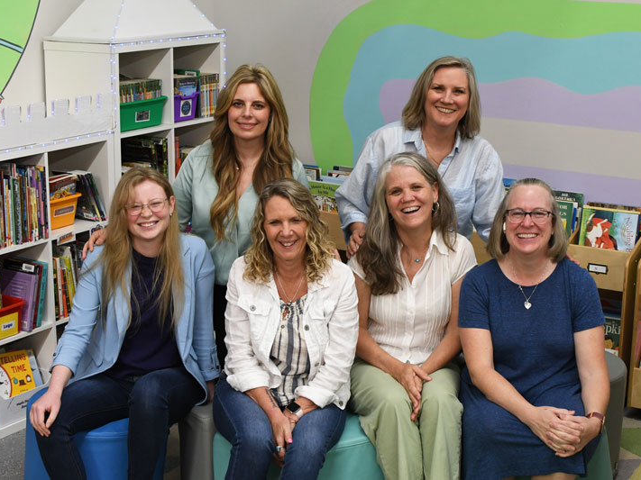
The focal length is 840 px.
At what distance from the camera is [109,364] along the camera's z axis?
103 inches

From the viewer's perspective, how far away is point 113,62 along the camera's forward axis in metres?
3.58

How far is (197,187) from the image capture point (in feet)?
9.38

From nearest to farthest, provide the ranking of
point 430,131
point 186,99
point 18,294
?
point 430,131
point 18,294
point 186,99

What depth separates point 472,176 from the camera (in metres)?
2.90

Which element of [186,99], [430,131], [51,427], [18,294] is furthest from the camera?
[186,99]

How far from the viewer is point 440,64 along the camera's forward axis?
9.23ft

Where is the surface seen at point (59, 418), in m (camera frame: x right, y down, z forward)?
(-0.76, 0.52, 2.45)

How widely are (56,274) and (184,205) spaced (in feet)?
2.99

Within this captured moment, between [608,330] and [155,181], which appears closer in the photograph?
[155,181]

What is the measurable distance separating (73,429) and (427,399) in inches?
41.1

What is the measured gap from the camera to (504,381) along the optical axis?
2448mm

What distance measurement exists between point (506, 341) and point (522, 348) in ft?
0.17

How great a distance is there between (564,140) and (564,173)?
147 millimetres

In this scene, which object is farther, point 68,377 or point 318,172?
point 318,172

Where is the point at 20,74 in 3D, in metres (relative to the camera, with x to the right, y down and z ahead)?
(-1.31, -0.73, 3.66)

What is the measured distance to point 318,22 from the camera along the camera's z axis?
4.38 metres

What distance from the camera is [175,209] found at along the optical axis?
2684mm

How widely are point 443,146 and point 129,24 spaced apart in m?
1.62

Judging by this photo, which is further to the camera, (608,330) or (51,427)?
(608,330)

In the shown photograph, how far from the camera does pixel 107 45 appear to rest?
11.7ft

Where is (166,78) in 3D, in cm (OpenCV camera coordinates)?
(-72, -76, 392)

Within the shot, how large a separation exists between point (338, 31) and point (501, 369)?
93.6 inches
